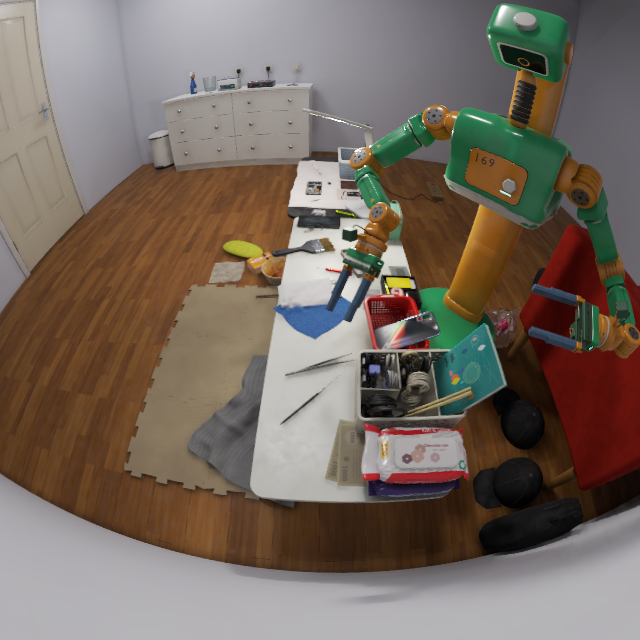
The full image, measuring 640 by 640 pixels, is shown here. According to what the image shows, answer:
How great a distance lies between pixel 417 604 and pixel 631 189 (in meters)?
3.04

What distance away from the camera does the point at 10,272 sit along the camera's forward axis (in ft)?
4.28

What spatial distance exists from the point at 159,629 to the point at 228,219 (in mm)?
1951

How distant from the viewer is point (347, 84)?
2251mm

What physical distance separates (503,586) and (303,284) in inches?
32.58

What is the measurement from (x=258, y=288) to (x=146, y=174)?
232.1 centimetres

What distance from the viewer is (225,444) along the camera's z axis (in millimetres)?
863

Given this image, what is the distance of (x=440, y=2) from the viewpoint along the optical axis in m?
1.51

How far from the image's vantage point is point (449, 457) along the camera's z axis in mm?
482

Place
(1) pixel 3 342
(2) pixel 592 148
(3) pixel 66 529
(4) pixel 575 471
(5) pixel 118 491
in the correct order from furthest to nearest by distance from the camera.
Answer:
1. (2) pixel 592 148
2. (1) pixel 3 342
3. (5) pixel 118 491
4. (4) pixel 575 471
5. (3) pixel 66 529

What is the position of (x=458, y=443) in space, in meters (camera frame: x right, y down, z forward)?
(0.261, 0.232, 0.507)

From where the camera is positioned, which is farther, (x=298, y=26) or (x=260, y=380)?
(x=298, y=26)

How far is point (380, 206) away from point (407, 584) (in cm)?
73.3

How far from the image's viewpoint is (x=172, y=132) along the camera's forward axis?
2.18 meters

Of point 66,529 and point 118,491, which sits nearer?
point 66,529

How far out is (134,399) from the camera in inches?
38.09

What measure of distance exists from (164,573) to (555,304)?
119.0cm

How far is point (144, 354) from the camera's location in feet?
3.63

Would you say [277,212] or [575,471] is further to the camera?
[277,212]

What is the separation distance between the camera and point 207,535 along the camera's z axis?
68.7 cm

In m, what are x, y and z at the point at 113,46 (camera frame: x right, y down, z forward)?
(-1.995, -2.642, 1.629)

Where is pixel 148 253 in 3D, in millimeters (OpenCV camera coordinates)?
(-999, -387, 1574)

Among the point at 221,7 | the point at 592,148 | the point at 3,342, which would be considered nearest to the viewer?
the point at 3,342
